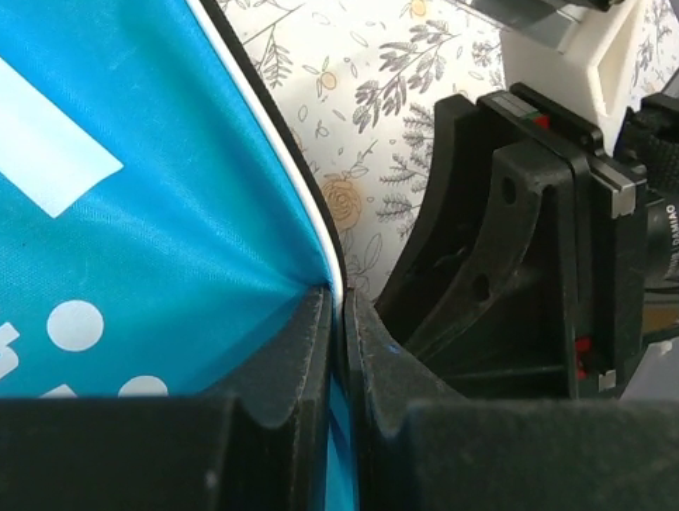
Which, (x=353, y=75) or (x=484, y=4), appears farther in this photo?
(x=353, y=75)

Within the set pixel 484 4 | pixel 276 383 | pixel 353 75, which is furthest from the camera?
pixel 353 75

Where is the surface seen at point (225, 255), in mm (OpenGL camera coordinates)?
(-29, 0, -139)

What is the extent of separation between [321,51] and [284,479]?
0.861 ft

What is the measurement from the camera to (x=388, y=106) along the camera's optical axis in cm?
30.3

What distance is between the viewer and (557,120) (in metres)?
0.160

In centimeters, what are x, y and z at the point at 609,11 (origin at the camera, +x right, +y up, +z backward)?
(6.8, 6.1, -13.5)

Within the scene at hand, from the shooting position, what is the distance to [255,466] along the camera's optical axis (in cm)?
4.1

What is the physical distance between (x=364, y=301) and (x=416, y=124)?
0.206 m

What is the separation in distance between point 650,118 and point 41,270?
191mm

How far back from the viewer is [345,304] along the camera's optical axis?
13.0 centimetres

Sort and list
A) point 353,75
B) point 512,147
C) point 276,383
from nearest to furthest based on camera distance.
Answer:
1. point 276,383
2. point 512,147
3. point 353,75

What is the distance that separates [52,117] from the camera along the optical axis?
13.4cm

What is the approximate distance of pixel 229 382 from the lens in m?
0.085

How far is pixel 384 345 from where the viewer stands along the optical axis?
102 millimetres

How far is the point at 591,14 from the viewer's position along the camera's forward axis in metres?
0.137

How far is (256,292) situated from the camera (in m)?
0.140

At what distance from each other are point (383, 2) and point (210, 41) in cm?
20.6

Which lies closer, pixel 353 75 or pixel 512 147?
pixel 512 147

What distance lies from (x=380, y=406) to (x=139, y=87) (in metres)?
0.105

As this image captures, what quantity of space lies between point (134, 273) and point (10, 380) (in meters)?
0.039

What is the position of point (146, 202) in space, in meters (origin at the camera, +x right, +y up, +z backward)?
(-0.048, 0.013, -0.137)

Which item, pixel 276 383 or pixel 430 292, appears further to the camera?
pixel 430 292
